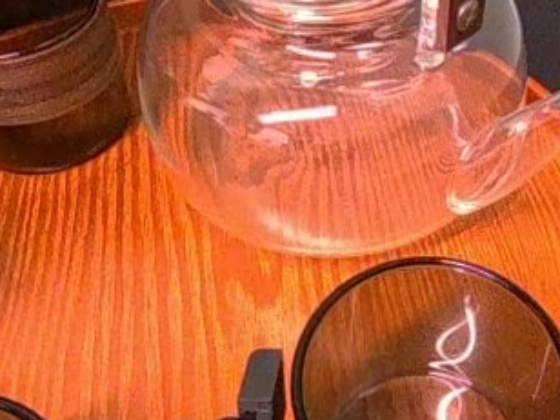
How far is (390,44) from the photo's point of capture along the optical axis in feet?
0.709

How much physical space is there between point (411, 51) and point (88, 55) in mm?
134

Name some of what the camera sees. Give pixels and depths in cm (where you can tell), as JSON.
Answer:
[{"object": "wooden tray", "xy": [164, 273], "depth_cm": 27.3}, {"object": "clear smooth glass teapot", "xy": [330, 137]}]

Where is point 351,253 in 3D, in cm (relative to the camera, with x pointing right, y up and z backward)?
(2.5, -1.5, -25.2)

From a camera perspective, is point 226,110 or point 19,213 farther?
point 19,213

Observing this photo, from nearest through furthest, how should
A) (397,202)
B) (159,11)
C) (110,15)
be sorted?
(397,202), (159,11), (110,15)

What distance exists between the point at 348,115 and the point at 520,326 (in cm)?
8.3

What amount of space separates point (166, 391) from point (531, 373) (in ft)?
0.388

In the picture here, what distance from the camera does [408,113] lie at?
22.0 centimetres

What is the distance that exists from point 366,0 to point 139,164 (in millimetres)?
135

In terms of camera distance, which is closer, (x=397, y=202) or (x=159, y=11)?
(x=397, y=202)

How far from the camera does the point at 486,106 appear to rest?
0.226 m

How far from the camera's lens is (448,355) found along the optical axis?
20.6 cm

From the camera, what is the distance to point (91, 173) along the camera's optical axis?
312 millimetres

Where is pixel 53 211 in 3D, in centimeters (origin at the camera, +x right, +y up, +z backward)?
(-8.7, 0.0, -30.0)

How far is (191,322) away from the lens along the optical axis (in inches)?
10.16

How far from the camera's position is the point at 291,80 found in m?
0.224

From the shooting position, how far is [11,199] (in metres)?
0.307
